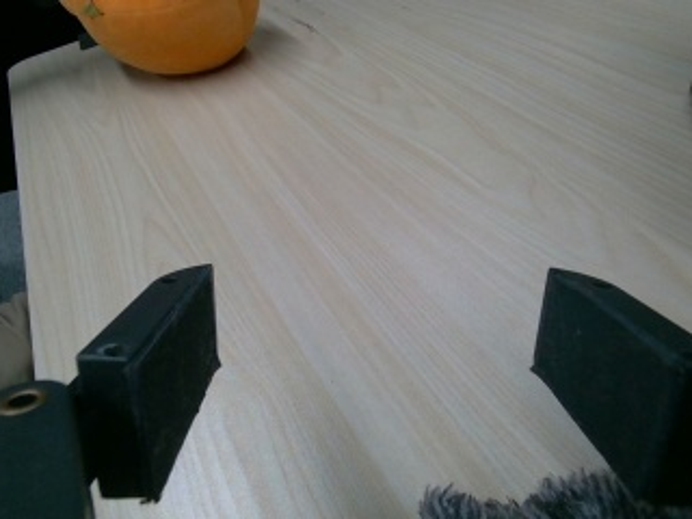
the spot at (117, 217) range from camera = 10.6 in
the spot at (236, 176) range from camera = 11.1 in
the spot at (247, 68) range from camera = 15.2 in
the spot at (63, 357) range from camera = 8.1 in
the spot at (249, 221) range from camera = 9.9 in
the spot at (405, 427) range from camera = 6.5 in
